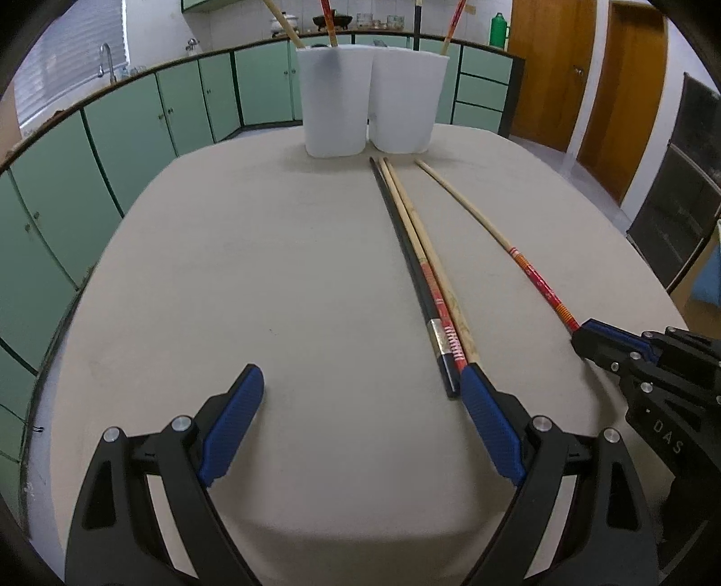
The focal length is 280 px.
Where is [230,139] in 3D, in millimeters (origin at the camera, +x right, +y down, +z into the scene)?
(-1025, -1206, 1707)

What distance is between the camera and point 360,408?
11.3 cm

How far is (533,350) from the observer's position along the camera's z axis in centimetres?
13.0

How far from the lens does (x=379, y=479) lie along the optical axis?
9.4 cm

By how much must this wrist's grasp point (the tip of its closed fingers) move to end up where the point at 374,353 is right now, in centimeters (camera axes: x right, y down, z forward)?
(0.6, -0.7, 0.0)

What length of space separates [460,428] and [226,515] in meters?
0.110

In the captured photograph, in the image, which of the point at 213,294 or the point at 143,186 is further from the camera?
the point at 143,186

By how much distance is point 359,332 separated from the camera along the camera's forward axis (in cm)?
13.8

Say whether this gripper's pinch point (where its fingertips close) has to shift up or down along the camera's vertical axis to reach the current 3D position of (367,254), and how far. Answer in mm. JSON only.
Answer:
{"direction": "up", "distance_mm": 61}

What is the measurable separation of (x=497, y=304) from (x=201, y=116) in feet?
6.469

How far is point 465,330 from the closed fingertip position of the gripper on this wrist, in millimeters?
56

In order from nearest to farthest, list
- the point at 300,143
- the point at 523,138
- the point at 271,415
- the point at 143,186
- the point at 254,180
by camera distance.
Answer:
the point at 271,415 < the point at 254,180 < the point at 300,143 < the point at 143,186 < the point at 523,138

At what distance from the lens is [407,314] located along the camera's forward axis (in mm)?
145

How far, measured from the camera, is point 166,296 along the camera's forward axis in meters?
0.150

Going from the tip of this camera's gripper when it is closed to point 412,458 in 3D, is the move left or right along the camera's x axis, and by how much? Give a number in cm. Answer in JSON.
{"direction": "right", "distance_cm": 2.1}

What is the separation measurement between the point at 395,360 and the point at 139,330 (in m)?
0.157

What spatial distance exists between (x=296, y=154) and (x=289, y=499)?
1.008 ft

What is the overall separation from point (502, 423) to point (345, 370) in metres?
0.074

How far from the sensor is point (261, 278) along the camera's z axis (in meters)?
0.160

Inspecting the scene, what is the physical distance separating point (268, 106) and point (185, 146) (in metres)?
0.809

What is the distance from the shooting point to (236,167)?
0.859 feet

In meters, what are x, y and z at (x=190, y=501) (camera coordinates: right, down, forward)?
(-0.040, 0.047, 0.041)

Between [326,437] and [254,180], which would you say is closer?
[326,437]

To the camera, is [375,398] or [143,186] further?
[143,186]

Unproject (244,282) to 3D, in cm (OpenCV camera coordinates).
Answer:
(-7.2, -0.8, 15.7)

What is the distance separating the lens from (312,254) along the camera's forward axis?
0.172 m

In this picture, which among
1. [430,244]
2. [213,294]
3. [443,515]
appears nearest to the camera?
[443,515]
